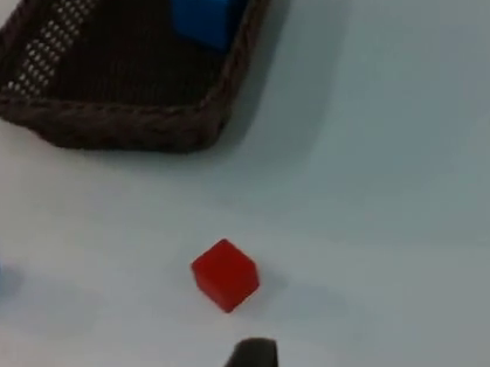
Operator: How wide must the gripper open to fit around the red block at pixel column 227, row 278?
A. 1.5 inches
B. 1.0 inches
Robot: A. 1.5 inches
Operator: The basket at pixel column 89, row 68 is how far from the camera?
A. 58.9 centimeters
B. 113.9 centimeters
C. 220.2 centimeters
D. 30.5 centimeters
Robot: A. 58.9 centimeters
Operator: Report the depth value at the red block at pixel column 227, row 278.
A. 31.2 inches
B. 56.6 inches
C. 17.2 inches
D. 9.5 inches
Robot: C. 17.2 inches
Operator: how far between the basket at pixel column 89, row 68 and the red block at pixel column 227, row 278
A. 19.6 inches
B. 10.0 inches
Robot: B. 10.0 inches
